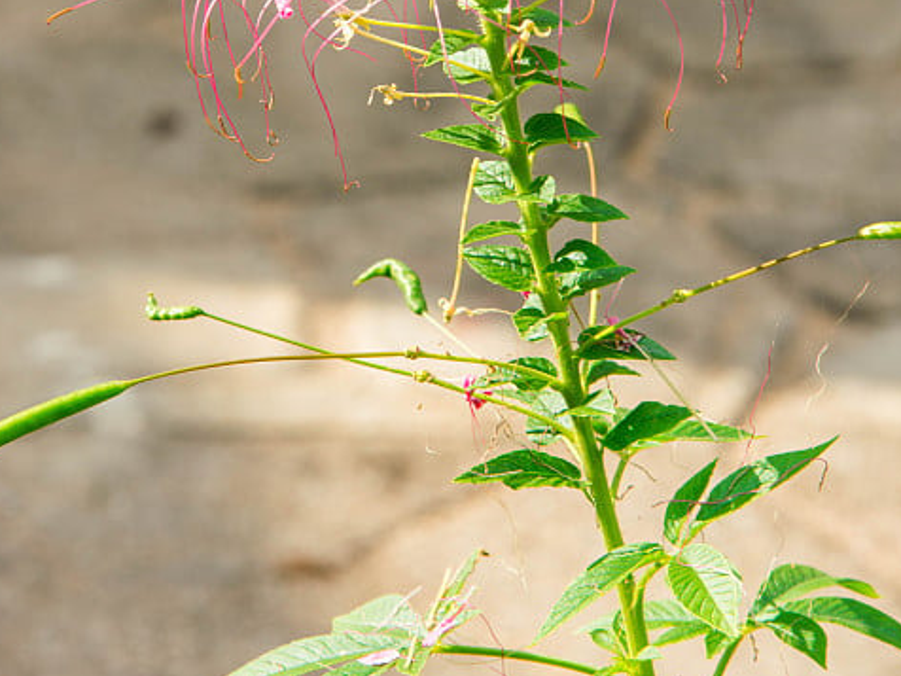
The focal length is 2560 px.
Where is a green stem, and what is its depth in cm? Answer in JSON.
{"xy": [570, 379], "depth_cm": 57.6}
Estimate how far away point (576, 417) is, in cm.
58.0
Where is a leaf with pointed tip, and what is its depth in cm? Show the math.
Position in the image: (667, 426)
Endpoints: (608, 434), (748, 430)
Size in pixels = √((748 − 608)² + (434 − 430)²) = 140 px
Real size ≈ 3.1 cm
Depth = focal length × real size ÷ size in pixels = 2560 × 3.1 ÷ 140 = 56.7 cm
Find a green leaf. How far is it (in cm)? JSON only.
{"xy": [315, 652], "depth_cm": 59.9}
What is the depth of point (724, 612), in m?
0.56
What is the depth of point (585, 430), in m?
0.58
